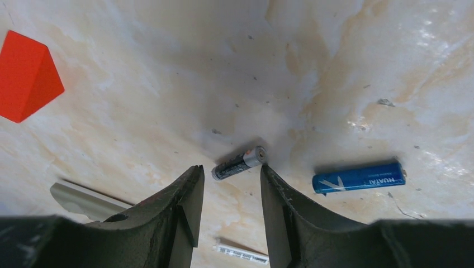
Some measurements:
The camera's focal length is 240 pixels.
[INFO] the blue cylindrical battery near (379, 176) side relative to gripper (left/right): right
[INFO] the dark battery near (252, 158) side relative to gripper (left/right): right
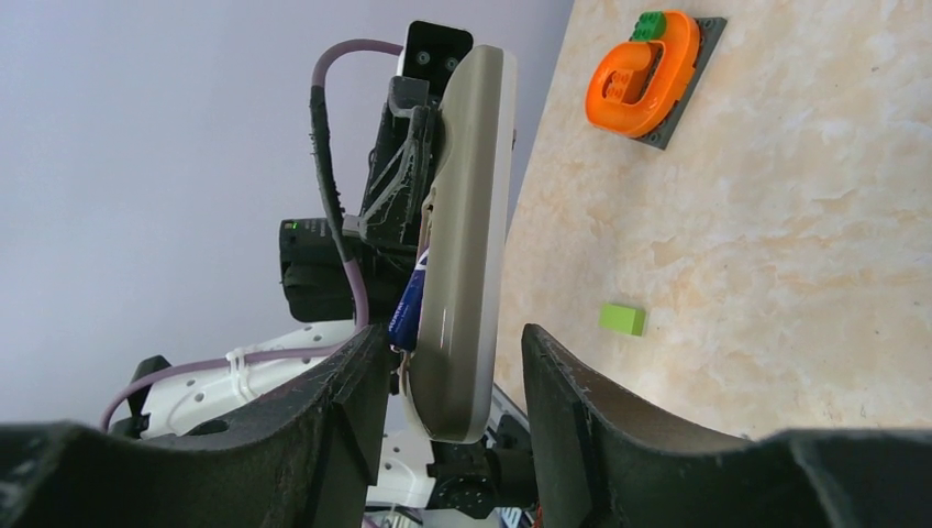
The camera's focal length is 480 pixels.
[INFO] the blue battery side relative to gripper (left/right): left
